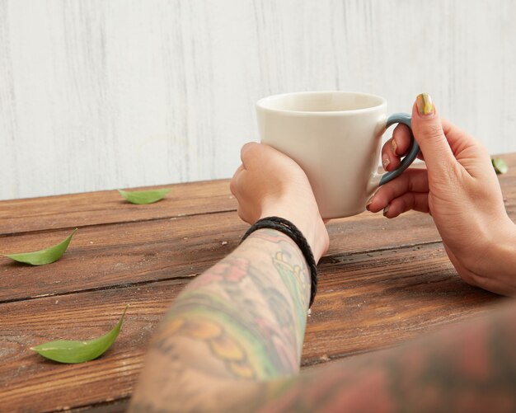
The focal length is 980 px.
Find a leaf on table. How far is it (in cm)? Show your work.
Position in the image: (79, 347)
Edges: (43, 356), (117, 336)
Size in the image = √((117 − 43)² + (356 − 336)²) = 77 px
Actual size ≈ 4.5 cm
Depth = focal length × actual size / size in the image = 980 × 4.5 / 77 = 57.3 cm
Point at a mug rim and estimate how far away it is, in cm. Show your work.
Position in the image: (321, 112)
Edges: (256, 104), (385, 102)
Size in the image = √((385 − 256)² + (104 − 102)²) = 129 px
Actual size ≈ 9.3 cm
Depth = focal length × actual size / size in the image = 980 × 9.3 / 129 = 70.7 cm
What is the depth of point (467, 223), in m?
0.670
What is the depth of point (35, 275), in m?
0.697
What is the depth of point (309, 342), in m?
0.594
